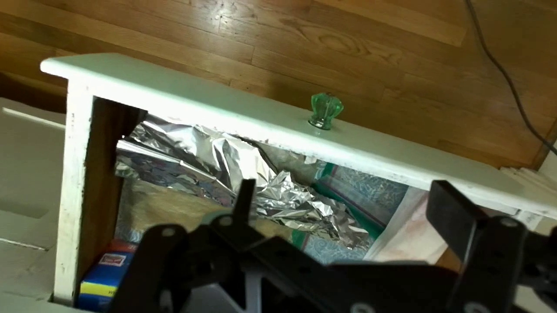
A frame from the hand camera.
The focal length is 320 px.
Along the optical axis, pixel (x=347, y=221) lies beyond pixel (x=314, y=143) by 0.098 meters.
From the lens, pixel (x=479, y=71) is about 0.961 meters away.
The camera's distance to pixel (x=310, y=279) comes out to 0.080 meters.
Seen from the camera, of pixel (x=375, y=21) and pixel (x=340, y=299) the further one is pixel (x=375, y=21).
